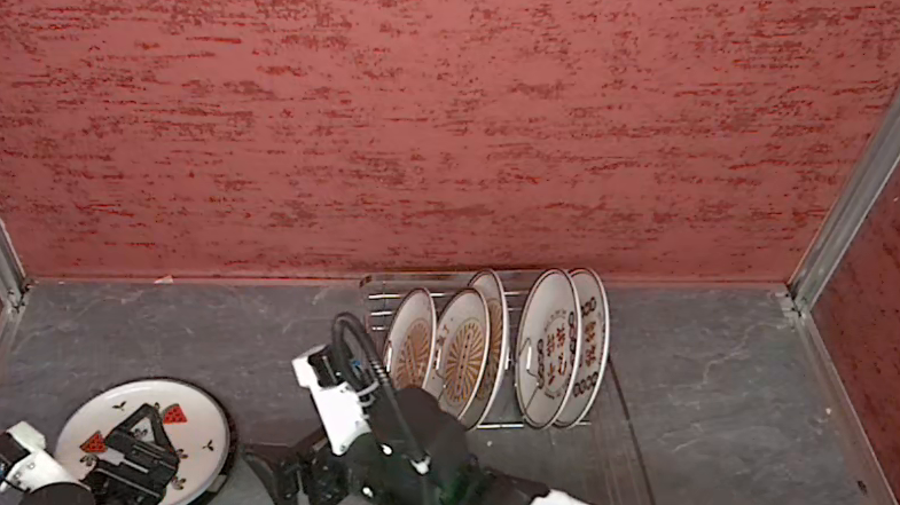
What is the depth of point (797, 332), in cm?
123.4
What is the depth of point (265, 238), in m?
1.21
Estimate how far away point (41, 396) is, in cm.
111.6
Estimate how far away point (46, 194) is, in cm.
116.3
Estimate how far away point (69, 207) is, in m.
1.18
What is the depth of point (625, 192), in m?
1.15
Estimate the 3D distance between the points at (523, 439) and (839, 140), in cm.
58.2
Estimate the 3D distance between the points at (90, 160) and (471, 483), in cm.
74.0
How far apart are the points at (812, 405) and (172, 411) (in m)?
0.85
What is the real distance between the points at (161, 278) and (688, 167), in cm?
77.9
